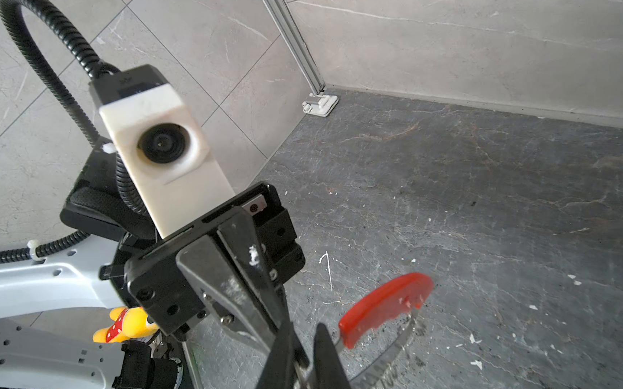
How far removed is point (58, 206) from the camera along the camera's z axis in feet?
1.699

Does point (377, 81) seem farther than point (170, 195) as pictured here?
Yes

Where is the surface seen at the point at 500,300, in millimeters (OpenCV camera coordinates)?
(235, 124, 307)

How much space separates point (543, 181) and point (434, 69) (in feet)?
0.876

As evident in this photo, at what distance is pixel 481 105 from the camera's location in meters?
0.454

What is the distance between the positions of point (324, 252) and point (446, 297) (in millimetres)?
209

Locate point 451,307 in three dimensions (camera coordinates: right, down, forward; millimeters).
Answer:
(187, 142, 327)

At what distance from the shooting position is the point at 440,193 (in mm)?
412

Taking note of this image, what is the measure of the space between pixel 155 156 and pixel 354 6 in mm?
547

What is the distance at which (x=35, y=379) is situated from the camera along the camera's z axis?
1.041 feet

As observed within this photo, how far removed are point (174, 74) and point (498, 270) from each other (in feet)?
2.363

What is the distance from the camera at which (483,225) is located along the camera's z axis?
0.357m

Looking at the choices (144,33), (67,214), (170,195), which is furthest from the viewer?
(144,33)

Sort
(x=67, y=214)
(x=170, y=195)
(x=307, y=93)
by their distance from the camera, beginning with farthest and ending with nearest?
(x=307, y=93)
(x=67, y=214)
(x=170, y=195)

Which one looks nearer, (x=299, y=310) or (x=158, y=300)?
(x=158, y=300)

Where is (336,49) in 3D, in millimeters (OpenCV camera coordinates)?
(64, -352, 633)

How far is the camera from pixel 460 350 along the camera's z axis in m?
0.302

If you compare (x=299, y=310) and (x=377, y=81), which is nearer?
(x=299, y=310)

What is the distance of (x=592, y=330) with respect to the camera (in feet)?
0.854

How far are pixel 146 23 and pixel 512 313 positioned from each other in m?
0.791

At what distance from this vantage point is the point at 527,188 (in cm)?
35.3

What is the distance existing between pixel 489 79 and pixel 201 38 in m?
0.617

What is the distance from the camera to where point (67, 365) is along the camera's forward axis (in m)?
0.346
